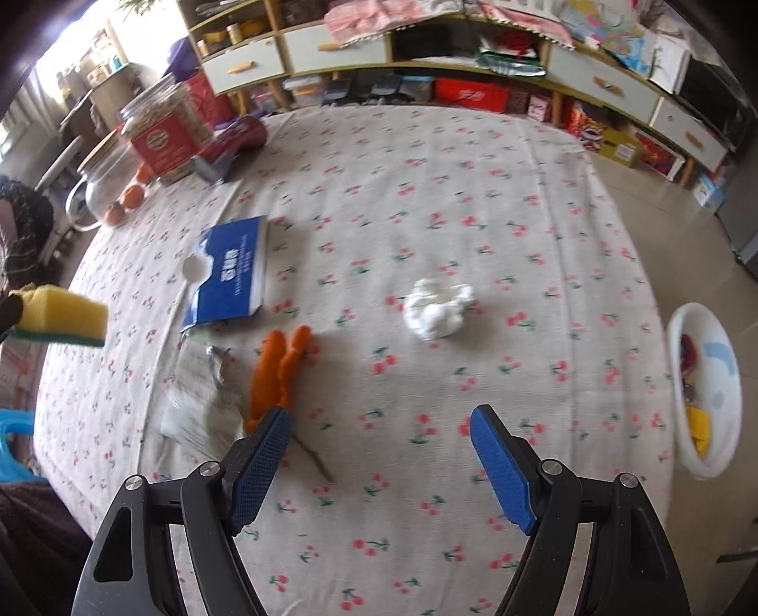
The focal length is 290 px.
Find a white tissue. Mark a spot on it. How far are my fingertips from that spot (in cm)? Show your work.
Where the fingertips would meet: pixel (383, 414), depth ≈ 12.9 cm
White tissue: pixel (432, 309), depth ≈ 16.5 cm
Ahead = object depth − fingertip depth = 16.5 − 12.9 = 3.6 cm
Right of the fingertips ≈ 2.9 cm
Down from the fingertips ≈ -5.0 cm
Distance = √(ahead² + right² + down²) = √(3.6² + 2.9² + (-5.0)²) = 6.8 cm
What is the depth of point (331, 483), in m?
0.150
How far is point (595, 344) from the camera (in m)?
0.162
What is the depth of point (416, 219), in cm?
21.4
